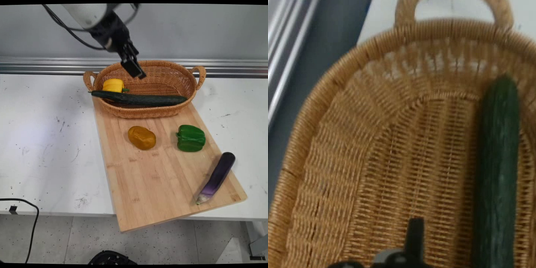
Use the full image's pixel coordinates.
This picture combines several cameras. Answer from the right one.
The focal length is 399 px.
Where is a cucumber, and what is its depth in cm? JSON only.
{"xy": [497, 192], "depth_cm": 33.5}
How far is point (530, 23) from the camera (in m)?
0.434
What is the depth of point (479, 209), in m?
0.339
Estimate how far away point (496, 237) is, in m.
0.322
